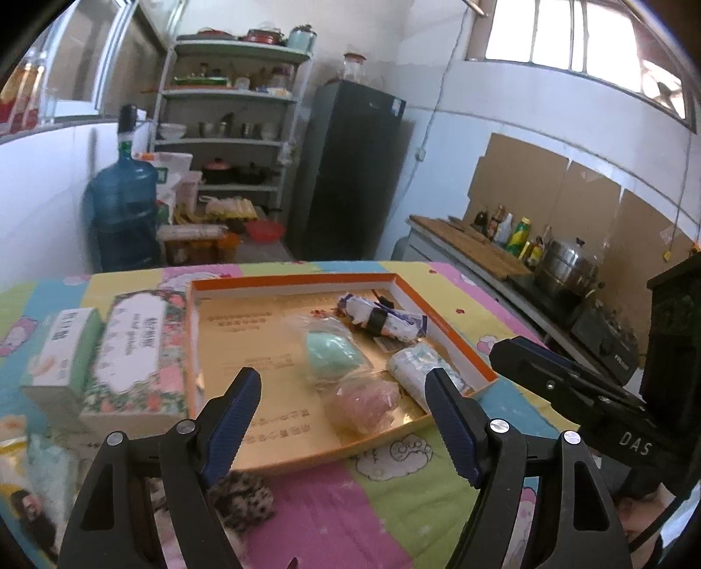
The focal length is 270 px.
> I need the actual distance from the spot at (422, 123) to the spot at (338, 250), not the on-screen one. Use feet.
4.2
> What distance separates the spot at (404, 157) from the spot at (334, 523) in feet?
7.7
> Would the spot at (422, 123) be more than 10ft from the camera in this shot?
No.
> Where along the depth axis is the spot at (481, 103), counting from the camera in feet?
4.2
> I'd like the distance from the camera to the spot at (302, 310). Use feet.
1.1
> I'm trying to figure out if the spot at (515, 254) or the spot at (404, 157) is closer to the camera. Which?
spot at (515, 254)
